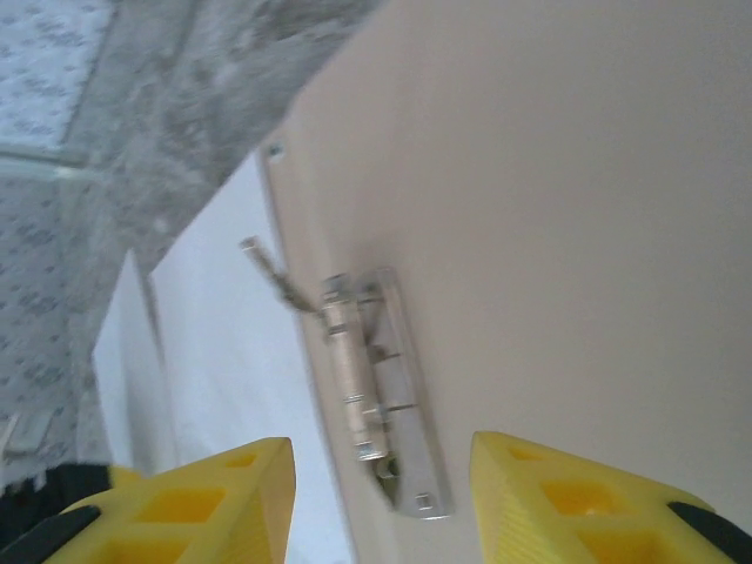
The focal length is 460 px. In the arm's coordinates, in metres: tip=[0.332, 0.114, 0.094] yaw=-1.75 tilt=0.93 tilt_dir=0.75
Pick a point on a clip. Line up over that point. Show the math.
Clip: pixel (376, 388)
Going straight down, the gripper lands at: (554, 401)
Gap right in the picture ≈ -0.081 m
Gap up in the picture ≈ -0.004 m
Picture right, in the arm's axes = (cos(yaw), sin(yaw)) = (cos(-1.75), sin(-1.75)) = (-0.178, -0.984)
Picture up, in the arm's axes = (-sin(yaw), cos(yaw)) = (0.984, -0.178)
Move = gap right × picture right + gap up × picture up = -0.081 × (-0.178, -0.984) + (-0.004) × (0.984, -0.178) = (0.010, 0.080) m
New position = tip + move = (0.332, 0.114) + (0.010, 0.080) = (0.342, 0.194) m
Distance to move = √(0.010² + 0.080²) = 0.081 m
Already lined up (within 0.02 m)? 0.081 ≥ 0.02, so no
